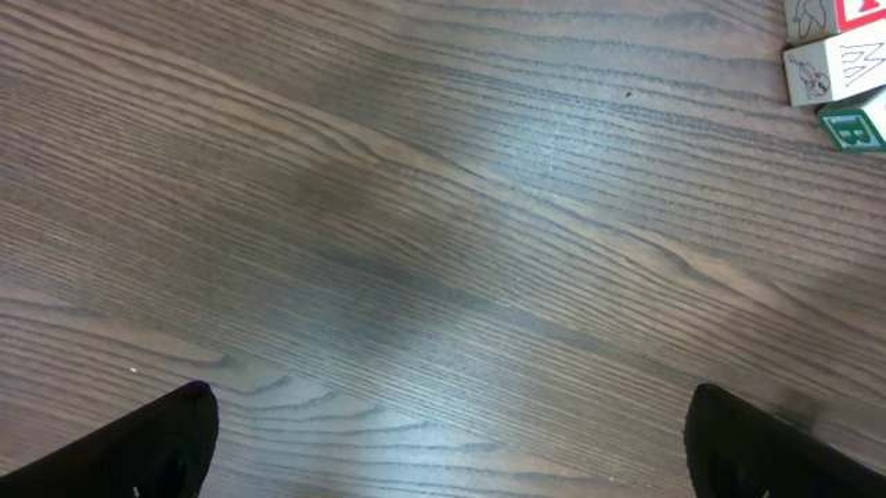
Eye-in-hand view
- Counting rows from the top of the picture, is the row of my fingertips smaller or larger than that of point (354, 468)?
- Smaller.
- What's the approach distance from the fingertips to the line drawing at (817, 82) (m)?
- Around 0.171 metres.
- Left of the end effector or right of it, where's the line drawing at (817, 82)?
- Right.
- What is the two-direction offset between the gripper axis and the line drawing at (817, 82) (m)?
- Right: 0.190 metres, up: 0.049 metres.
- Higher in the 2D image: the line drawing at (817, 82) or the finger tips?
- The line drawing at (817, 82).
